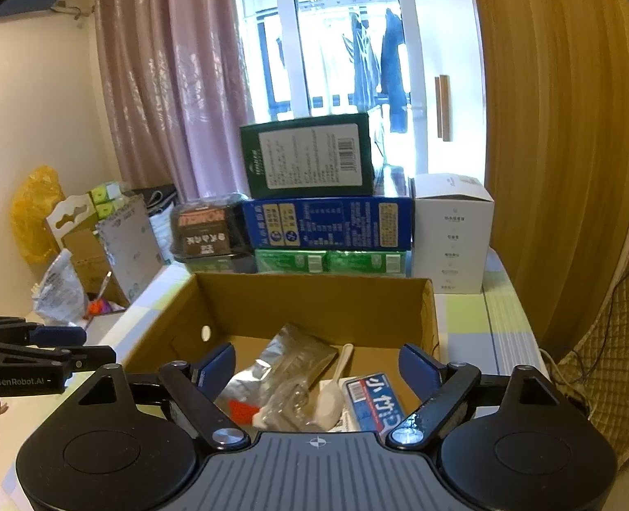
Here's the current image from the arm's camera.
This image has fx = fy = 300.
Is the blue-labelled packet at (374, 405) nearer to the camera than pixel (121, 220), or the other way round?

blue-labelled packet at (374, 405)

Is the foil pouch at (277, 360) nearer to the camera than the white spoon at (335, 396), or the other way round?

white spoon

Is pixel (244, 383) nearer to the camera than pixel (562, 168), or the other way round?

pixel (244, 383)

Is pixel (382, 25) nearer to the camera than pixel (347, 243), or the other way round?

pixel (347, 243)

